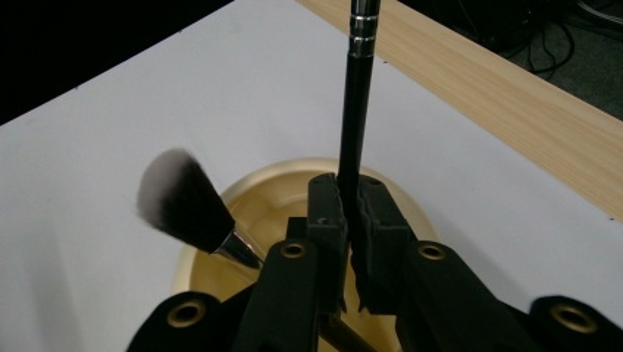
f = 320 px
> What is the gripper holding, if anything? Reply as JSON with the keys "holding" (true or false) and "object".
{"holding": true, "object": "thin black rod with silver bands"}
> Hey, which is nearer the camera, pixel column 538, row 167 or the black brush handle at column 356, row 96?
black brush handle at column 356, row 96
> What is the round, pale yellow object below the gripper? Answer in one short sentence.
It is an open container, like a bowl or cup.
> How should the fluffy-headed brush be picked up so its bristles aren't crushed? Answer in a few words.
Grip the handle, not the bristles.
